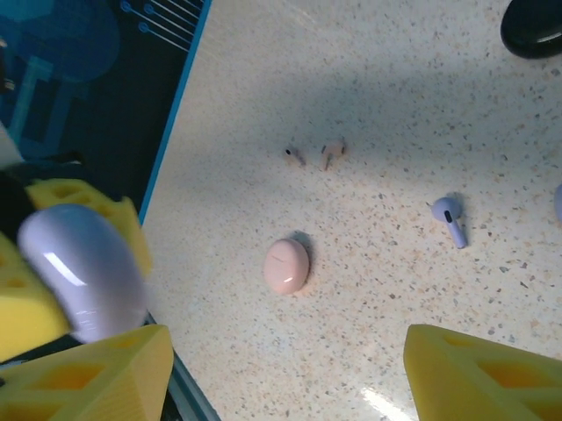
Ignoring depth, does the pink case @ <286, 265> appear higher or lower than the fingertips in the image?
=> Higher
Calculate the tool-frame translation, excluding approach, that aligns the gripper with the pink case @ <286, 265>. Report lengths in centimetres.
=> Right: 0.2 cm, down: 9.7 cm
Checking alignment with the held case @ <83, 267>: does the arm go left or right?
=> Left
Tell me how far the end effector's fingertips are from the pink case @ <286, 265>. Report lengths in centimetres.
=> 20.1 cm
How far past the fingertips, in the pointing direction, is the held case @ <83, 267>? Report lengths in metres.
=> 0.009 m
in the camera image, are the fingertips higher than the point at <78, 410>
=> Yes
